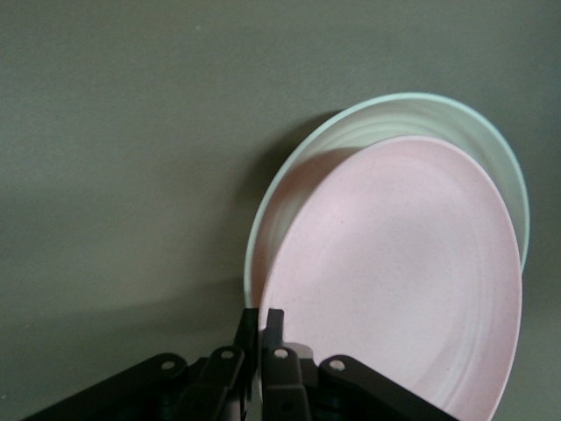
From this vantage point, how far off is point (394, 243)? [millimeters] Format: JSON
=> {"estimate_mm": 189}
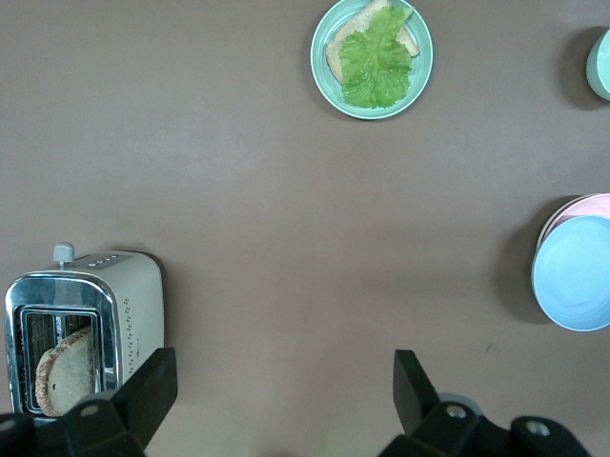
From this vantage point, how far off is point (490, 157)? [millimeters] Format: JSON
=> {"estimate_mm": 640}
